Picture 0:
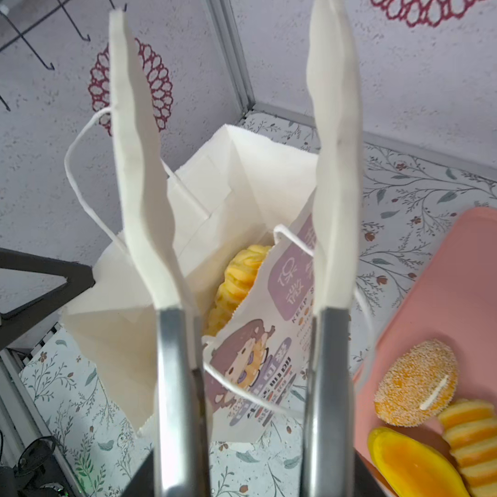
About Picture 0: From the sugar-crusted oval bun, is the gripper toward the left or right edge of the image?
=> left
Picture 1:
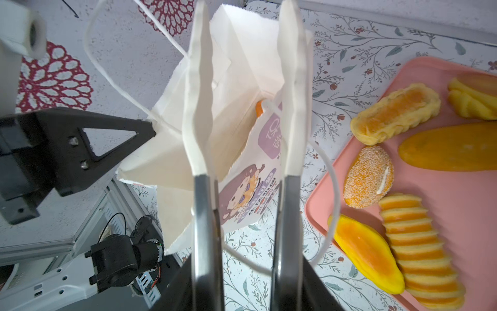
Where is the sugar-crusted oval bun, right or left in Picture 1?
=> right
